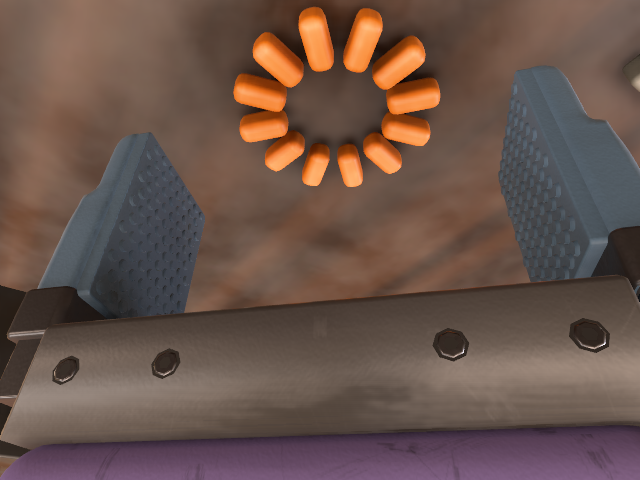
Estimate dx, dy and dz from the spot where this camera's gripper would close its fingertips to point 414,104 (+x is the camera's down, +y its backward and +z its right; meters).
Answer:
(-0.021, -0.019, 0.028)

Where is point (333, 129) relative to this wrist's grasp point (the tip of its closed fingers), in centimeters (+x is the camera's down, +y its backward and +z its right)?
(-1.8, -4.1, 0.1)

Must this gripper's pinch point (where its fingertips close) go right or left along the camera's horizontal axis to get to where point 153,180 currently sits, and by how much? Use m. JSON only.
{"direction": "left", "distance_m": 0.049}

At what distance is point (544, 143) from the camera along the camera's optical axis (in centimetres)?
9.1

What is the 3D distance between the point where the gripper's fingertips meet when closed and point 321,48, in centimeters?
3.4

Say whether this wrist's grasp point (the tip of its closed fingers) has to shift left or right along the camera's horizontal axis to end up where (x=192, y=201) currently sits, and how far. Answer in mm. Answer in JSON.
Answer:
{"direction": "left", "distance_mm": 44}

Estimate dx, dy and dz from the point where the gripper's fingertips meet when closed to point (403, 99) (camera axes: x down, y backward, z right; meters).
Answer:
(-0.022, -0.019, 0.024)

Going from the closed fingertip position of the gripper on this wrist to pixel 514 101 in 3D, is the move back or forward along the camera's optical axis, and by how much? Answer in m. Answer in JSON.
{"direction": "back", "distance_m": 0.020}

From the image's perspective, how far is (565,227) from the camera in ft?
0.279

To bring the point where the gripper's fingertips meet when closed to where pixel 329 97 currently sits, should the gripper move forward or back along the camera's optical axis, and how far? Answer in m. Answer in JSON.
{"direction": "forward", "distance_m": 0.030}

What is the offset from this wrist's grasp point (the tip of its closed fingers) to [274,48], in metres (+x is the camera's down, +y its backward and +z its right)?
(-0.034, -0.006, -0.018)

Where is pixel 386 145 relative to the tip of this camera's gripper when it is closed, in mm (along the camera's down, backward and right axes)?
(-11, -39, 21)

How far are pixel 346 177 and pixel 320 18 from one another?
0.207 feet

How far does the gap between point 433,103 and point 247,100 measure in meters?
0.062

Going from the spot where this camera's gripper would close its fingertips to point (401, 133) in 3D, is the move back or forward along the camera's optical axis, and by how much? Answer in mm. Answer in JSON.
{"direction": "forward", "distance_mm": 29}

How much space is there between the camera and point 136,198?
11.1 centimetres

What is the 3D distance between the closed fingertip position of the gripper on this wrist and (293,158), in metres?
0.043

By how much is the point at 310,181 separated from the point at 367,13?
0.068 metres

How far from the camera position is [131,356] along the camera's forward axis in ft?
0.234

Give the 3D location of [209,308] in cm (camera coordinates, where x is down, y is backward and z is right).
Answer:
(4.4, -28.7, -7.2)
